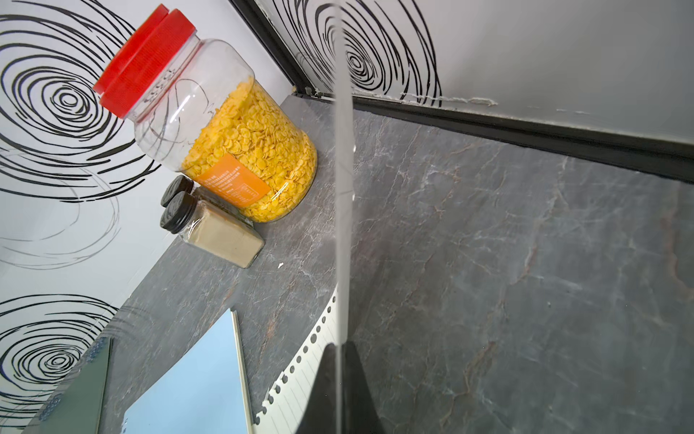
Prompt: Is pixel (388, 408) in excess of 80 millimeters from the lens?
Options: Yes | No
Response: Yes

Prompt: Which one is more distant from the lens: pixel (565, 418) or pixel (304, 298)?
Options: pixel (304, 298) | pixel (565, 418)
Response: pixel (304, 298)

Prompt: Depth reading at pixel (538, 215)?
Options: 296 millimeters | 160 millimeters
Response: 160 millimeters

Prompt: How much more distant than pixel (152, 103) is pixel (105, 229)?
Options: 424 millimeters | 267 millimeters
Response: 267 millimeters

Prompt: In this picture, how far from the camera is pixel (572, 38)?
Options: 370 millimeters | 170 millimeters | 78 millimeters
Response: 170 millimeters

